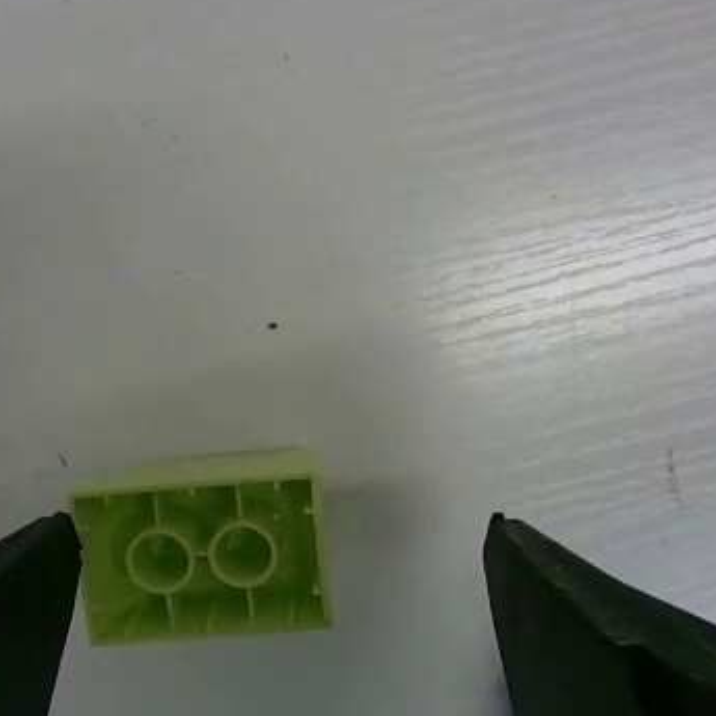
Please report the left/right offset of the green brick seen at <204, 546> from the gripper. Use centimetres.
My estimate is 1.5 centimetres left.

